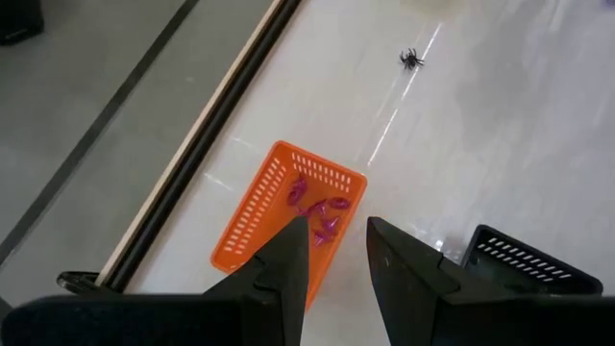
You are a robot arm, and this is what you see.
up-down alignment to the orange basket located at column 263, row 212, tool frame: Down 11.6cm
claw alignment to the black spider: Right 12.6cm and up 5.9cm
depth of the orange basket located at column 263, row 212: 38.0cm
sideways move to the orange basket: Left 6.8cm
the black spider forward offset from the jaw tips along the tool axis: 35.8cm
